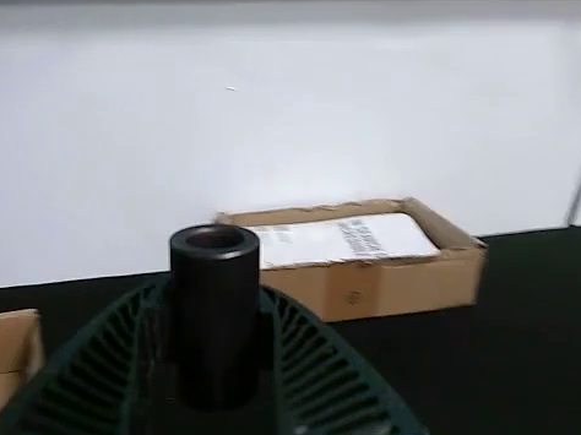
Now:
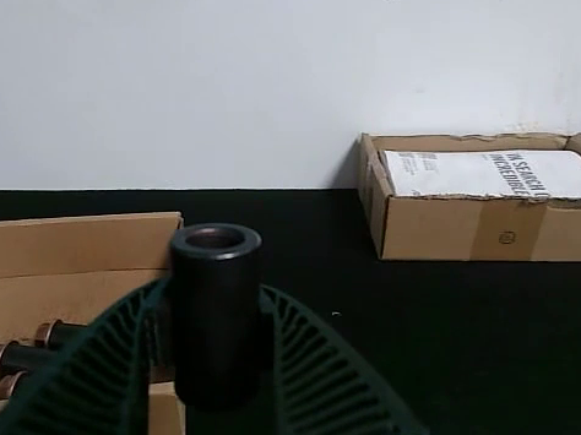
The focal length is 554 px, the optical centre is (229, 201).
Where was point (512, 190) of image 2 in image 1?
[354, 253]
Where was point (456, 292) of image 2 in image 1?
hidden
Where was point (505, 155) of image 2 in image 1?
[348, 221]
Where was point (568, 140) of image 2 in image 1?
[400, 204]
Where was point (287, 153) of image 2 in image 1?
[151, 237]
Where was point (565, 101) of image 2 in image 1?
[392, 170]
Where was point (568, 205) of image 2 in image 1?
[398, 262]
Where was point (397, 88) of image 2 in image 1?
[246, 169]
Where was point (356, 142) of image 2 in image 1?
[215, 221]
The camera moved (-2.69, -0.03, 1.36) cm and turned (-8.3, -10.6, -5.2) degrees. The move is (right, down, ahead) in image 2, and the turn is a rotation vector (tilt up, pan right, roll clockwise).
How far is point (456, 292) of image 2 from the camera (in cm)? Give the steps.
In image 1: hidden, so can't triangulate
Depth by eye ≈ 36.0 cm
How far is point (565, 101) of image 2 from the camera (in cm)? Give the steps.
In image 1: (392, 170)
Lens distortion: small
Corrected for the turn = (392, 170) rotated by (8.3, 10.6, 5.2) degrees = (522, 104)
Disparity in x = 522 − 565 = -43 px
Pixels from centre = 522 − 229 = 293 px
Depth = (focal length × move right − pixels from centre × move ahead) ÷ disparity = (554 × (-2.69) − 293 × 1.36) ÷ (-43) = (-1490.26 − 398.48) ÷ (-43) = -1888.74 ÷ (-43) = 43.9 cm
